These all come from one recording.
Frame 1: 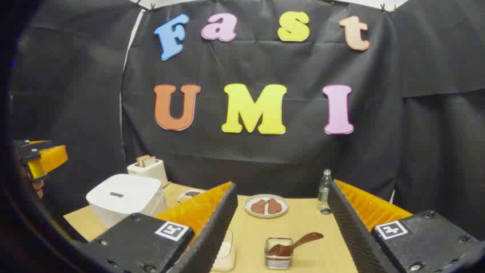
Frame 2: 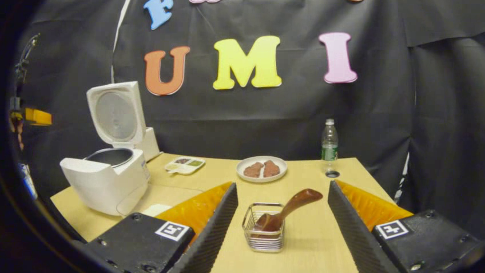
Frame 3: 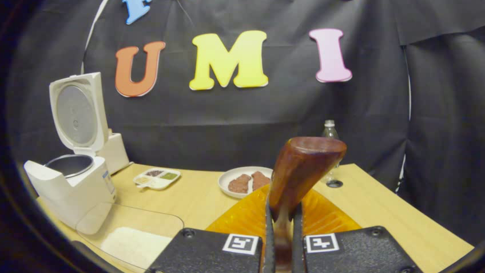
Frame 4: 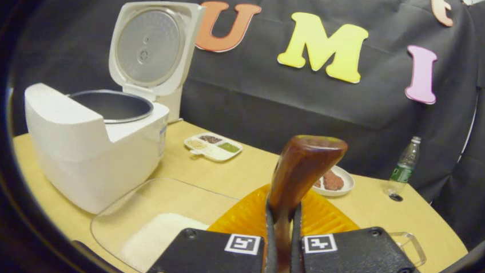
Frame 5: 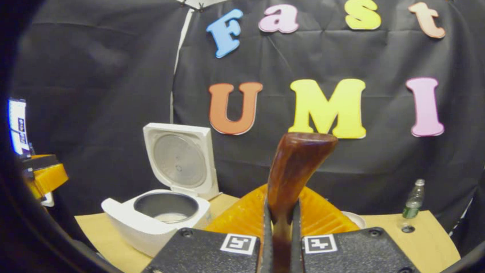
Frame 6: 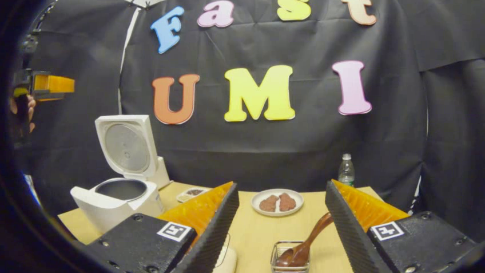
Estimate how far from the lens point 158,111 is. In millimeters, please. 949 millimeters from the camera.
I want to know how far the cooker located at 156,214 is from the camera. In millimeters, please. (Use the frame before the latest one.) I'd say 453 millimeters.
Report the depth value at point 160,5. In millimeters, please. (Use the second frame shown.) That's 806 millimeters.
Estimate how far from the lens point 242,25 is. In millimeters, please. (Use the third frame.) Estimated at 705 millimeters.
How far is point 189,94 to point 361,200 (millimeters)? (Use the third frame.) Straight line: 772 millimeters.
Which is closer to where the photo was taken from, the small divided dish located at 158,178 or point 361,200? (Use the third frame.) Point 361,200 sits closer.
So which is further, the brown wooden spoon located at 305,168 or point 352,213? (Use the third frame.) The farther one is point 352,213.
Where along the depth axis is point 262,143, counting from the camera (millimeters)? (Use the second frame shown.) Depth: 887 millimeters.
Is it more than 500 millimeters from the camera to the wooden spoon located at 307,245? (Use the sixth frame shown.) no
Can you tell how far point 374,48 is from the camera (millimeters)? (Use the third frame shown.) About 599 millimeters.
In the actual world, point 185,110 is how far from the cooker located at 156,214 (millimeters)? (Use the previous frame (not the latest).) I'd say 750 millimeters.
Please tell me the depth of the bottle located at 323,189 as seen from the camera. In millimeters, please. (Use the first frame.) About 688 millimeters from the camera.
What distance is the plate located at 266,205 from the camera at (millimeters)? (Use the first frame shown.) Roughly 790 millimeters from the viewpoint.
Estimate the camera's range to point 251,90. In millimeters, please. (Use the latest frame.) 870 millimeters.
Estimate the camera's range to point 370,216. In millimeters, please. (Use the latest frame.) It's 79 millimeters away.
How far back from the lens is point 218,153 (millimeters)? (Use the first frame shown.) Around 1022 millimeters.
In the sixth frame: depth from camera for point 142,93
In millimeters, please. 969 millimeters or so.
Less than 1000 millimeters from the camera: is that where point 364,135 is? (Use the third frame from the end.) yes
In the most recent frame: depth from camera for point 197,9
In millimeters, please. Point 197,9 sits about 872 millimeters away.
